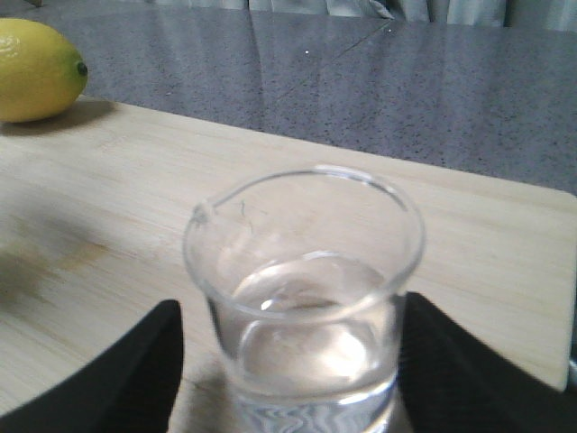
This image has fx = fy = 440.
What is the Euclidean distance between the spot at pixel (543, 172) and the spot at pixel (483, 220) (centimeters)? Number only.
8.6

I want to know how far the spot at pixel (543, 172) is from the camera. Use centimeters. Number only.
23.9

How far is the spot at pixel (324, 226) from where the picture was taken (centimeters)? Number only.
18.5

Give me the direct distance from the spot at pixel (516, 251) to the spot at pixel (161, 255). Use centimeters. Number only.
13.5

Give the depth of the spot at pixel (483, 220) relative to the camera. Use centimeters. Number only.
18.0

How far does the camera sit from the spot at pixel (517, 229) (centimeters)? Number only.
17.4

